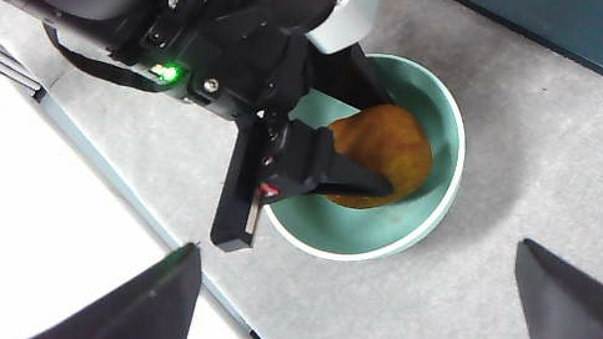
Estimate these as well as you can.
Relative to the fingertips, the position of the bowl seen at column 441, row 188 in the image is higher.
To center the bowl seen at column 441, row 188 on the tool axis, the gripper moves 5 cm right and 7 cm down.
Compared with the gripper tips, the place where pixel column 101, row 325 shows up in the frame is lower.
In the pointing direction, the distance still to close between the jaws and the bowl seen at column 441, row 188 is 17 cm.
